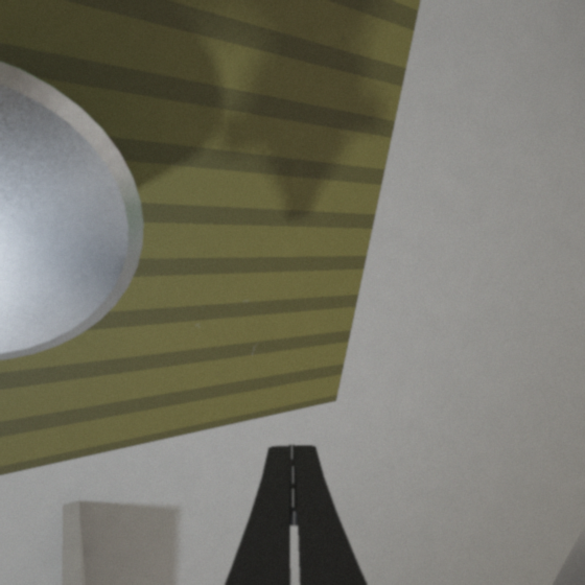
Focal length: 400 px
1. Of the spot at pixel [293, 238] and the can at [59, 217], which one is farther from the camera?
the spot at pixel [293, 238]
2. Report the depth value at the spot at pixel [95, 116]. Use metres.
0.185 m
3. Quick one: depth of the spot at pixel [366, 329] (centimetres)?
150.1 cm
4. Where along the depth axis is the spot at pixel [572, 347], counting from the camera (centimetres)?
238.3 cm
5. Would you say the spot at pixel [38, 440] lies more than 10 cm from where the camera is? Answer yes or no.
yes
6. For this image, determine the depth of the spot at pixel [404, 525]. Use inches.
88.9 in
